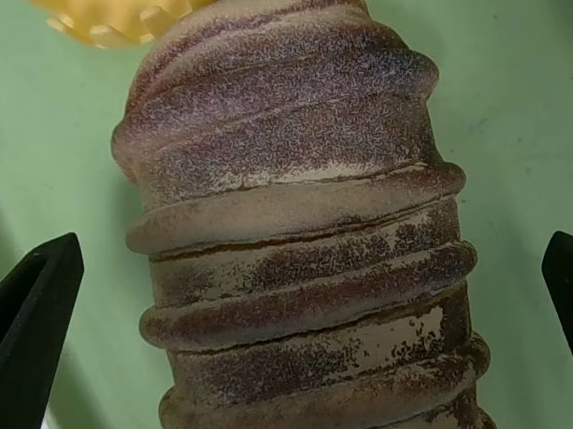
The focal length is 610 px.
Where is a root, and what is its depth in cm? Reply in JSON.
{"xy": [309, 313], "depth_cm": 10.9}
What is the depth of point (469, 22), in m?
0.146
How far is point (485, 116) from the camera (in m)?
0.148
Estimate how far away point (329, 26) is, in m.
0.116
